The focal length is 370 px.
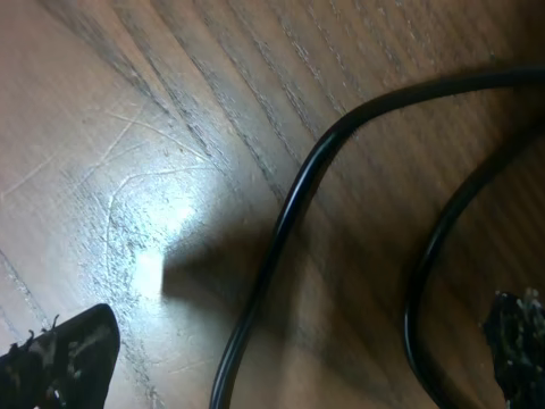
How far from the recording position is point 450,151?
0.093m

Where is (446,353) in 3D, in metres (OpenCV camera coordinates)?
(0.051, 0.043, 0.104)

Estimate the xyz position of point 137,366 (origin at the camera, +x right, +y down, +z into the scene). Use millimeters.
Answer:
(-43, 52, 121)

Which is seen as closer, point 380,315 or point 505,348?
point 505,348

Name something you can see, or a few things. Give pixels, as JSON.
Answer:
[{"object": "black cable", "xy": [285, 228]}]

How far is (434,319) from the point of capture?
102mm

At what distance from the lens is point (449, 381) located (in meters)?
0.105

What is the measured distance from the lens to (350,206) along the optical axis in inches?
3.93

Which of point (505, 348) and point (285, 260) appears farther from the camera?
point (285, 260)

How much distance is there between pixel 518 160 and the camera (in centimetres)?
9.0

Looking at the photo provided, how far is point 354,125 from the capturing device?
95 millimetres

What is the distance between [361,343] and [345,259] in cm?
2.7

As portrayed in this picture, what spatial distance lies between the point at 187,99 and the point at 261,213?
1.45 inches

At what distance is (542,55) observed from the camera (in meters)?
0.085

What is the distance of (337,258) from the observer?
10.3 cm

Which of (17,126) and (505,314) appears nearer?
(505,314)

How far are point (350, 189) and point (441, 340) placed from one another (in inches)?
2.02
